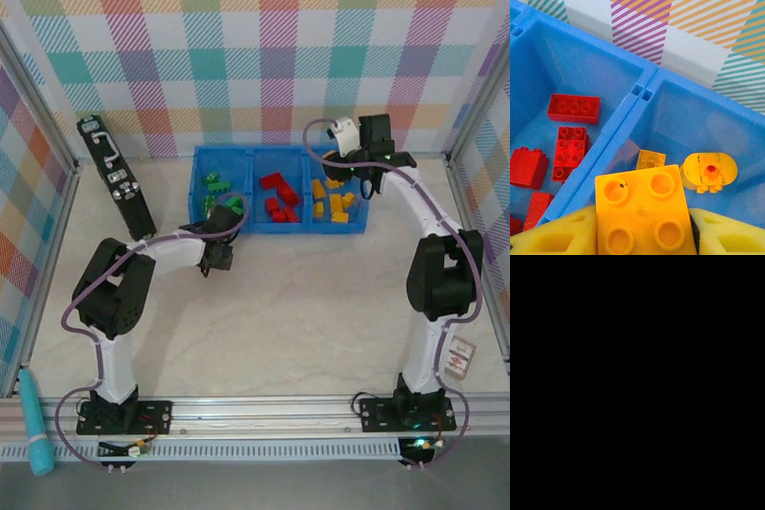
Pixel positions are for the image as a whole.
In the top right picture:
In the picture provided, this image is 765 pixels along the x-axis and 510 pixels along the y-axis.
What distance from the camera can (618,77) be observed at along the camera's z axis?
258 millimetres

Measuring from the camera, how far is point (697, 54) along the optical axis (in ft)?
1.042

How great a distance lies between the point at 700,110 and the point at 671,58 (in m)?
0.148

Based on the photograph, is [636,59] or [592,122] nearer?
[636,59]

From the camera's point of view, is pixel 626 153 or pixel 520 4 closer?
pixel 626 153

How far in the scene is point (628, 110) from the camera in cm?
20.6

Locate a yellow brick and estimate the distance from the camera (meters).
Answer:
(644, 216), 0.081 meters

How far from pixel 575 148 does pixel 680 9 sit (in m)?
0.204

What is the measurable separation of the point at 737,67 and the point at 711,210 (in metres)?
0.186

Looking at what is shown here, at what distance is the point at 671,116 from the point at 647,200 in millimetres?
190

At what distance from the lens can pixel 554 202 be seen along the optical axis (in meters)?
0.171

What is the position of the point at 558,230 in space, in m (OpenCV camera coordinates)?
(-0.024, 0.032, 0.071)

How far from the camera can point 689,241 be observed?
0.077 meters

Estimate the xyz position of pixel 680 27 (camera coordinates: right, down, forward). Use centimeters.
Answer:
(5.5, -12.8, 29.7)

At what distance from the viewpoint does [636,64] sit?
0.228 meters

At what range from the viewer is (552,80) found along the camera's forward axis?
31.9 centimetres

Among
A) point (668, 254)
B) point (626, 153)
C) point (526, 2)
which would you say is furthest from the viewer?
point (526, 2)

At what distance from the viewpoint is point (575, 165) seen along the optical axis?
256 millimetres
